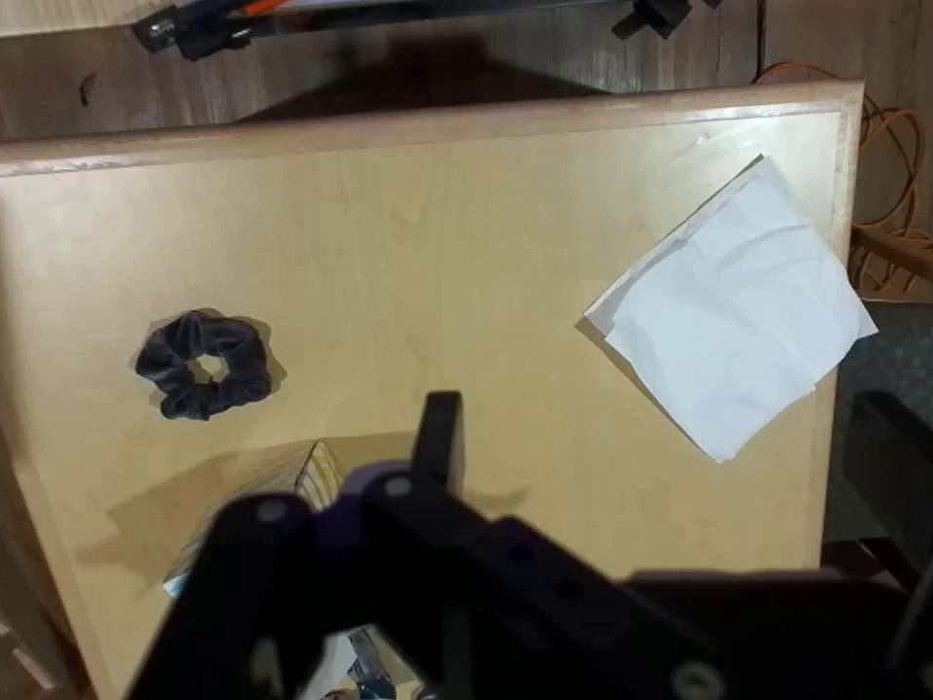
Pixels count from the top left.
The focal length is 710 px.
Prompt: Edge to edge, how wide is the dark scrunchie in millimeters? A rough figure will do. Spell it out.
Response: ninety-six millimetres

